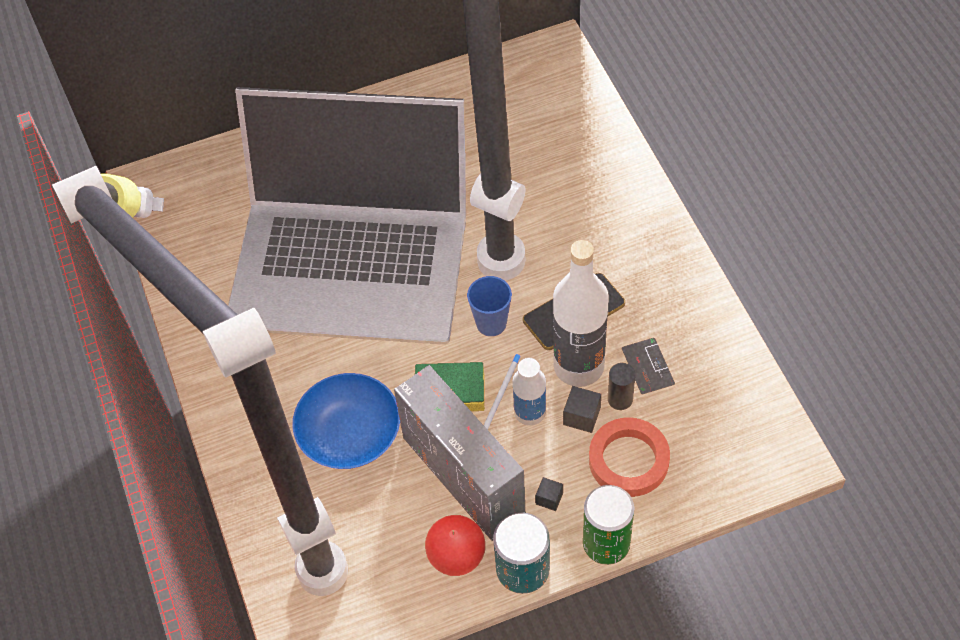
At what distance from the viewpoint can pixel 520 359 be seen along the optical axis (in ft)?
7.143

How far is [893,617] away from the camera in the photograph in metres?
2.765

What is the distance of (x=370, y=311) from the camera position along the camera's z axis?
222.0 centimetres

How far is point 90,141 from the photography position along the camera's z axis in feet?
7.660

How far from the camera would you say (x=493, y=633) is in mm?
2782

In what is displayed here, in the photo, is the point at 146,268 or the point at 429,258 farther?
the point at 429,258

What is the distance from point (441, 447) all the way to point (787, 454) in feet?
1.656

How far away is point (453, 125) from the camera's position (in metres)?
2.198

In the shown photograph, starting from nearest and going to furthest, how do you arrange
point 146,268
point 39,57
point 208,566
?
point 146,268, point 208,566, point 39,57

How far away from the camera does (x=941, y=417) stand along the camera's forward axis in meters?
2.985

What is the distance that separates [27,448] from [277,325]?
1.075m

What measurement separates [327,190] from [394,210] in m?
0.110

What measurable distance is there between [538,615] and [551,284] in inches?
32.76

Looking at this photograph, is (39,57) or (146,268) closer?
(146,268)

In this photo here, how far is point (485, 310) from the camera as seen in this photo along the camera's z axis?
2216 mm

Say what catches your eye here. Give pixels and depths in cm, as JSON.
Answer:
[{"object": "can", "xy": [607, 524], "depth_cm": 189.8}, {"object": "pen", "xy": [501, 391], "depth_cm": 214.0}]

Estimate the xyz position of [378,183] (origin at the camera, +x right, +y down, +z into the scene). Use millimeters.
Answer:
(-159, -214, 2282)

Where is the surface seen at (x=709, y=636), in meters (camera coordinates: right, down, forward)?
(0.435, 0.600, 2.761)
